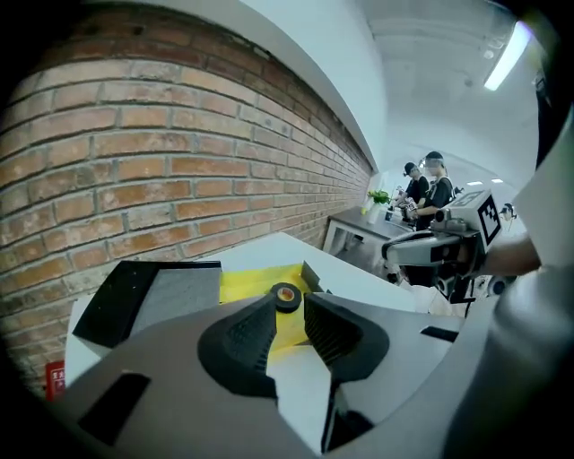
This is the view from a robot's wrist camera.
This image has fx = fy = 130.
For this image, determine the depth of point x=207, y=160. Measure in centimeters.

Approx. 30.4 cm.

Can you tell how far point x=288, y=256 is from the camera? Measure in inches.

Approx. 18.4 in.

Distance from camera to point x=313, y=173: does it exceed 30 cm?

Yes.

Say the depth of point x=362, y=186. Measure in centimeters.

Approx. 184.8 cm.

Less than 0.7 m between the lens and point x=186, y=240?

Yes.

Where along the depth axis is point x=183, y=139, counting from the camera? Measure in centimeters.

Approx. 23.7 cm.

